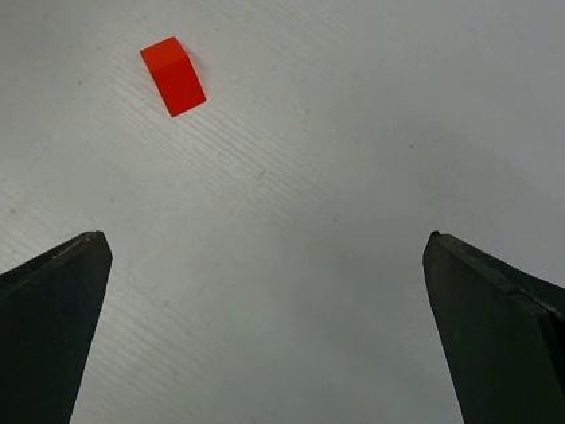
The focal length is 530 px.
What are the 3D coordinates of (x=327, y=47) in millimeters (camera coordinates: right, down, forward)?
(29, -107, 339)

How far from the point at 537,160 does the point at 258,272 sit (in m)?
0.20

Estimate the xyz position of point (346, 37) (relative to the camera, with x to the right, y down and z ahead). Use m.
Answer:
(0.042, -0.114, 0.341)

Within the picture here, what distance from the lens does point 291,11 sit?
338mm

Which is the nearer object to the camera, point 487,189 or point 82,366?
point 82,366

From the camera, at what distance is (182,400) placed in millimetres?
320

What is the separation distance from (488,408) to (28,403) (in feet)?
0.29

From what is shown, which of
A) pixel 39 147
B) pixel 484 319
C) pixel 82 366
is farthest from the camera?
pixel 39 147

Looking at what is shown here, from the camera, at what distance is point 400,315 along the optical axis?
0.34 metres

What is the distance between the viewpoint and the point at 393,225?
338 mm

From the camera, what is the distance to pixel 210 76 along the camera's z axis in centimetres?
33.1

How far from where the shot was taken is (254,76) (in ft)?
1.09

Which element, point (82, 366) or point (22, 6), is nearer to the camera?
point (82, 366)

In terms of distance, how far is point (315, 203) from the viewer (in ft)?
1.09

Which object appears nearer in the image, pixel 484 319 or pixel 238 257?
pixel 484 319

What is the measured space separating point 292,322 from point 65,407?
21.6 cm

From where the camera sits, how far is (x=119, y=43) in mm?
326

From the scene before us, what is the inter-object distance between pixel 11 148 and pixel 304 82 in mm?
188

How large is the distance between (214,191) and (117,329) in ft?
0.33

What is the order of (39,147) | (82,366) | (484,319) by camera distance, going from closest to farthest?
(484,319) < (82,366) < (39,147)

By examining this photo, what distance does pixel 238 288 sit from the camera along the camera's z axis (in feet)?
1.07

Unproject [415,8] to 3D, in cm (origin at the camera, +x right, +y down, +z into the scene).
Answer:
(8.9, -13.6, 34.7)

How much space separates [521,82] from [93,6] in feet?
0.94
